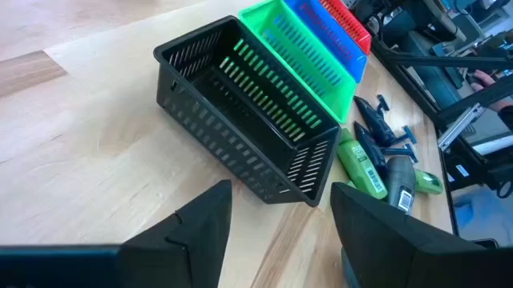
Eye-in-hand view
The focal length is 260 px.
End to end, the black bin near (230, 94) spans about 16 centimeters.
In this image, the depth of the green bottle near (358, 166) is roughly 31 centimeters.
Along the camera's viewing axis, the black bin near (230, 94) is 28 centimeters out.
